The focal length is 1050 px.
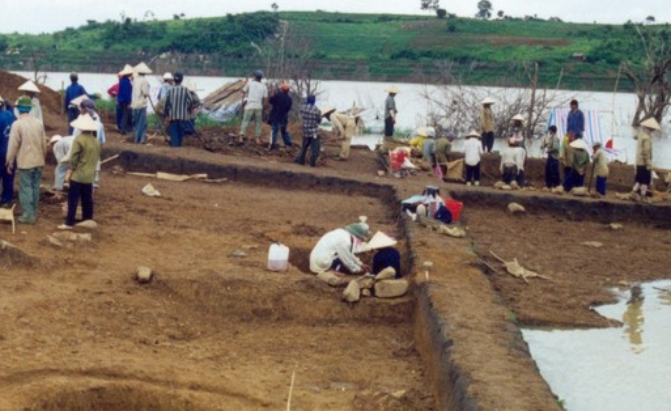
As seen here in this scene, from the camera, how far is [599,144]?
19235 millimetres

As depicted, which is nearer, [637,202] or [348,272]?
[348,272]

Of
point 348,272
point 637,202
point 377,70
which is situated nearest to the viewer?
point 348,272

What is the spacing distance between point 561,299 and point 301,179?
7000 millimetres

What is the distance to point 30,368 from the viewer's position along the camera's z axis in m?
8.32

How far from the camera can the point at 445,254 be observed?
1269cm

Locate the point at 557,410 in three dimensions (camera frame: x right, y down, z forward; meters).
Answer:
(1.57, 1.45, 7.53)

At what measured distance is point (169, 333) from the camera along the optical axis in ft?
32.4

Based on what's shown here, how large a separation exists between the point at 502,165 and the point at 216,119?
28.9ft

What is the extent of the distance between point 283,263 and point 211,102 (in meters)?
16.2

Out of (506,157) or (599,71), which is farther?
(599,71)

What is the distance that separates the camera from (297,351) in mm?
9751

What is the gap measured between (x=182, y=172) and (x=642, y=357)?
10073 mm

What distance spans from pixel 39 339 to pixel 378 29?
62142mm

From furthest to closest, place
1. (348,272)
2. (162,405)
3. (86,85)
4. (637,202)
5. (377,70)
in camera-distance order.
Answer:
(377,70) > (86,85) > (637,202) > (348,272) > (162,405)

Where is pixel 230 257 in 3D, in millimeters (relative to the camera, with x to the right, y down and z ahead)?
(-1251, 616, 12500)

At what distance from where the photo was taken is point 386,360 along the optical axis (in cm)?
977

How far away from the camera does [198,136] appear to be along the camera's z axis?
22.0m

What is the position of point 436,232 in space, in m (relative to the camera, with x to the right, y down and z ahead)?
(1.36, 0.36, 14.24)

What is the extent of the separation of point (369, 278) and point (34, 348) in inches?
159

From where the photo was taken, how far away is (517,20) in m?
77.2

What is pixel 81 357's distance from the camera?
28.7ft

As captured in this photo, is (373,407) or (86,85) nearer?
(373,407)
